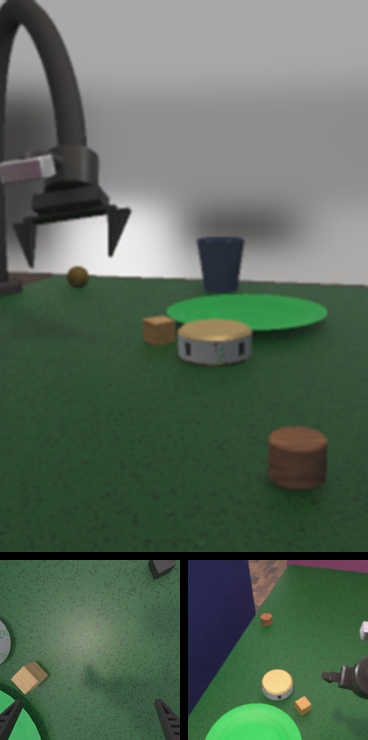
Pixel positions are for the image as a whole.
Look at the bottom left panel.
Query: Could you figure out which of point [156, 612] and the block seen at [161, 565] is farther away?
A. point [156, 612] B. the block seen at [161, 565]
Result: A
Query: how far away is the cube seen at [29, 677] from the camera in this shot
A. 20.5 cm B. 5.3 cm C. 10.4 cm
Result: A
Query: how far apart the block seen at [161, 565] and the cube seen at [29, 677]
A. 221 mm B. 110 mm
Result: A
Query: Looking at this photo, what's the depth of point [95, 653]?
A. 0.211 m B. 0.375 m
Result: A
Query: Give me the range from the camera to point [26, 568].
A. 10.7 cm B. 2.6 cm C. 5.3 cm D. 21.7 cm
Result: D
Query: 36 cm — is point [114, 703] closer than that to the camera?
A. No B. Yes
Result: B
